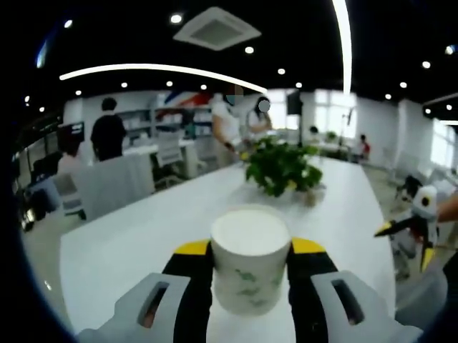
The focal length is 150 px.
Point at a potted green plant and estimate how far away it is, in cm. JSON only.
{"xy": [280, 166], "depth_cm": 58.7}
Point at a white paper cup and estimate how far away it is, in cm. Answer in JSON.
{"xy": [250, 261], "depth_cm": 7.4}
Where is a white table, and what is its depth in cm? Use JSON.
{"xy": [143, 236], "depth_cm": 46.3}
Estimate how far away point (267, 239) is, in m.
0.085
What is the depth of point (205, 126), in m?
5.729
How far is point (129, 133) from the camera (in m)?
3.489
